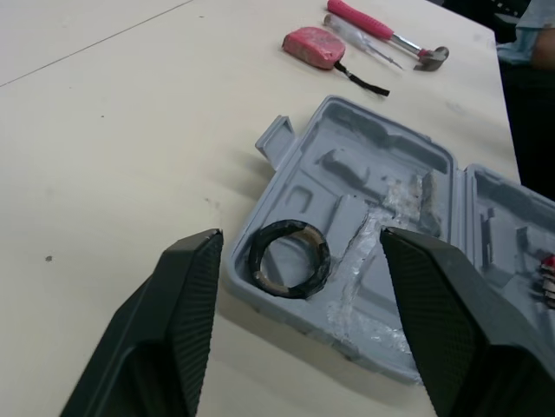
Input: Give me the direct distance from the surface at (175,218) to the surface at (296,168).
Output: 8.4 cm
Input: Give me the direct distance from the surface at (315,14) to the surface at (440,195).
Output: 32.6 cm
Input: Give me the direct distance from the surface at (440,49) to the surface at (549,282).
Output: 35.2 cm
Input: Please tell me whether the surface at (440,49) or the surface at (296,168) is farther from the camera.
Output: the surface at (440,49)
Input: Which one is more distant from the lens: the surface at (175,218) or the surface at (549,282)?
Output: the surface at (549,282)
Input: How far is the surface at (207,178) from me, looking through this camera?
Output: 22.3 cm
Input: The surface at (440,195) is how far from the camera?
Output: 25.3 cm
Input: How far is the surface at (315,14) from me, looking through this camera?
Output: 45.0 cm
